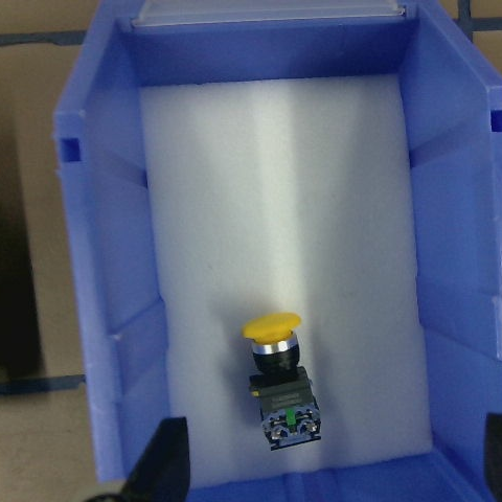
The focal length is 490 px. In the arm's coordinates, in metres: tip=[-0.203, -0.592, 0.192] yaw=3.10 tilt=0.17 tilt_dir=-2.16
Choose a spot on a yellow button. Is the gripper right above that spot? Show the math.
Yellow button: pixel (280, 382)
Where the gripper would land: (298, 353)
Gap right in the image ~ -0.011 m
Gap up in the image ~ -0.017 m
Image right, in the arm's axes = (cos(yaw), sin(yaw)) = (cos(3.10), sin(3.10)) = (-0.999, 0.042)
Image up, in the arm's axes = (-sin(yaw), cos(yaw)) = (-0.042, -0.999)
Move = gap right * image right + gap up * image up = -0.011 * (-0.999, 0.042) + (-0.017) * (-0.042, -0.999) = (0.012, 0.017) m
Goal = tip + move = (-0.203, -0.592) + (0.012, 0.017) = (-0.191, -0.575) m
Distance to move = sqrt(0.012**2 + 0.017**2) = 0.021 m
Lined up (within 0.02 m)? 0.021 >= 0.02, so no
